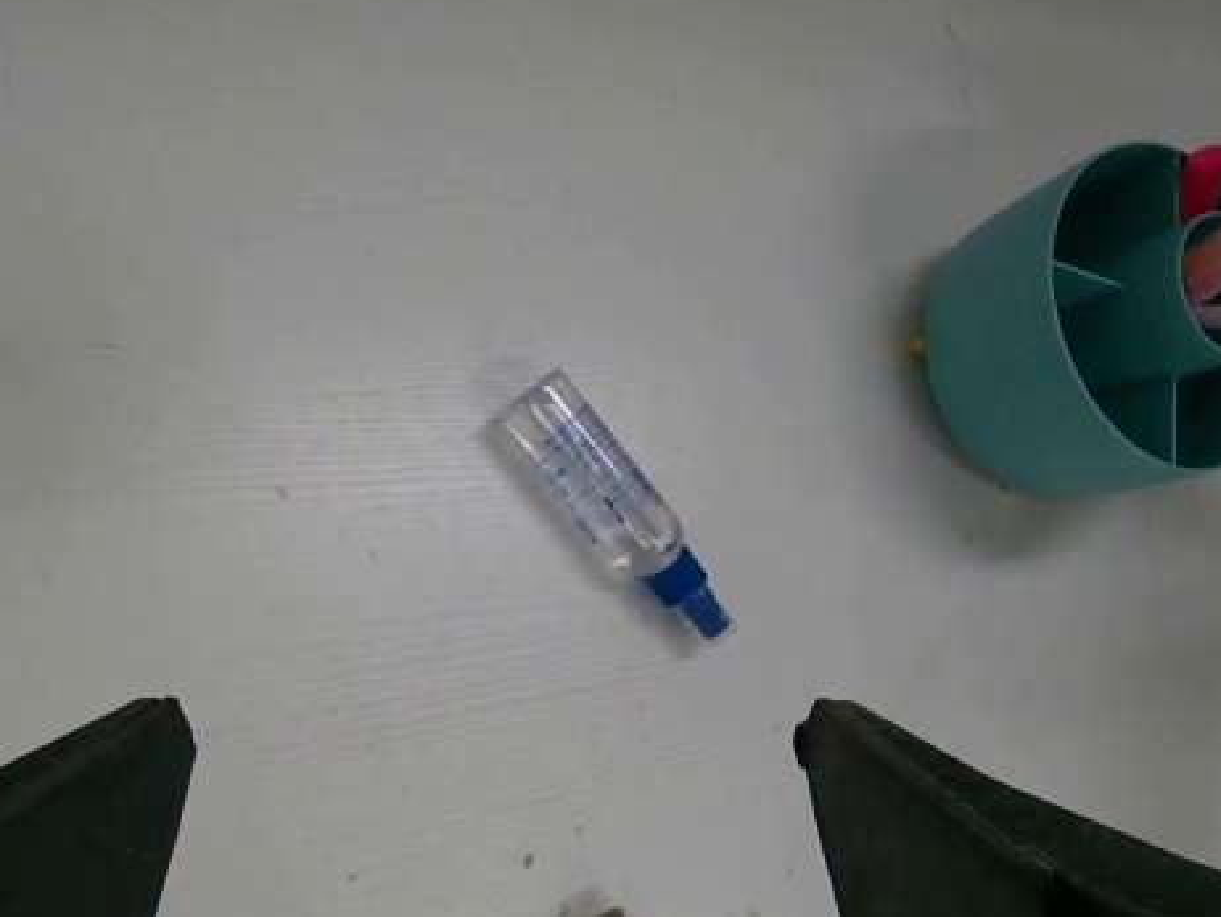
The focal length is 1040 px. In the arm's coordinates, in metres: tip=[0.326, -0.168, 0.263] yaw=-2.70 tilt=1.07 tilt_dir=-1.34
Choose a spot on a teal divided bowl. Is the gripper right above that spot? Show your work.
Teal divided bowl: pixel (1124, 403)
Going straight down, the gripper lands at: (277, 747)
Offset right in the image ≈ 0.368 m
Offset up in the image ≈ 0.156 m
Image right, in the arm's axes = (cos(yaw), sin(yaw)) = (cos(-2.70), sin(-2.70)) = (-0.904, -0.427)
Image up, in the arm's axes = (-sin(yaw), cos(yaw)) = (0.427, -0.904)
Move = offset right × image right + offset up × image up = 0.368 × (-0.904, -0.427) + 0.156 × (0.427, -0.904) = (-0.266, -0.298) m
Target = tip + move = (0.326, -0.168) + (-0.266, -0.298) = (0.060, -0.466) m
Distance to move = √((-0.266)² + (-0.298)²) = 0.399 m
Lined up (within 0.02 m)? 0.399 ≥ 0.02, so no
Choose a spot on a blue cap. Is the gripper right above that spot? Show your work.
Blue cap: pixel (683, 582)
Going straight down, the gripper lands at: (277, 747)
Offset right in the image ≈ 0.158 m
Offset up in the image ≈ 0.067 m
Image right, in the arm's axes = (cos(yaw), sin(yaw)) = (cos(-2.70), sin(-2.70)) = (-0.904, -0.427)
Image up, in the arm's axes = (-sin(yaw), cos(yaw)) = (0.427, -0.904)
Move = offset right × image right + offset up × image up = 0.158 × (-0.904, -0.427) + 0.067 × (0.427, -0.904) = (-0.114, -0.128) m
Target = tip + move = (0.326, -0.168) + (-0.114, -0.128) = (0.212, -0.296) m
Distance to move = √((-0.114)² + (-0.128)²) = 0.171 m
Lined up (within 0.02 m)? 0.171 ≥ 0.02, so no
